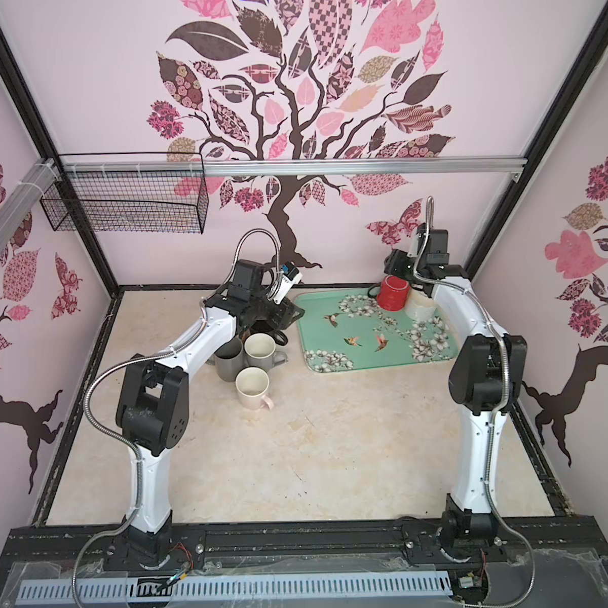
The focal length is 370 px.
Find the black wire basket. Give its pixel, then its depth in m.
(176, 185), 0.954 m
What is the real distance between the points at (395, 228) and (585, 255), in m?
0.48
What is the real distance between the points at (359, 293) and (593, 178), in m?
0.62
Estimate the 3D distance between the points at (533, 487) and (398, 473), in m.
0.30
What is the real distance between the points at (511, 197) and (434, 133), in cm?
29.5
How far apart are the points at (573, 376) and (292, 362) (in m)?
0.67
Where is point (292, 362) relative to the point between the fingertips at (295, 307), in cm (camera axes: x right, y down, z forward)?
-0.3, 15.1, 11.7
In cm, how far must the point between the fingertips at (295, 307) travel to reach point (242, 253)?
24.2
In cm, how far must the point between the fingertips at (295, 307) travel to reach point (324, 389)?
24.3
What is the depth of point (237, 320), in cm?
69.1
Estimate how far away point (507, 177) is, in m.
1.01
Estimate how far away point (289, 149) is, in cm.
93.2
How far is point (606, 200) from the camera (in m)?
0.75
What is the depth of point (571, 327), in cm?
83.5
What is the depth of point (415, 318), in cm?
114.8
